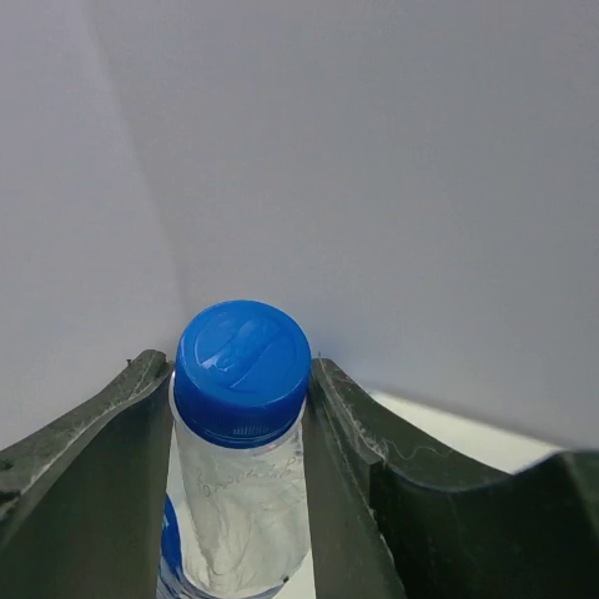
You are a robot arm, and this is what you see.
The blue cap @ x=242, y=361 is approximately 28 mm in width.
